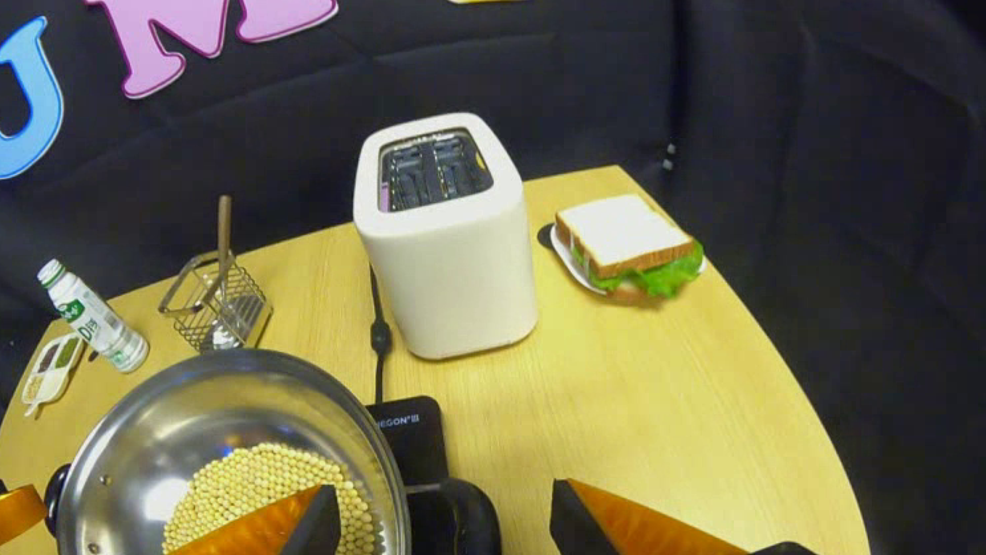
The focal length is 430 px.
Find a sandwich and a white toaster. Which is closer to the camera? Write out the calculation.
Sandwich: at (627, 247), depth ≈ 36.3 cm
White toaster: at (446, 234), depth ≈ 27.9 cm
Depths: 27.9 < 36.3
Closer to the camera: white toaster
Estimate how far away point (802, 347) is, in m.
0.61
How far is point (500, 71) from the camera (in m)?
0.60
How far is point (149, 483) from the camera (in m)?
0.25
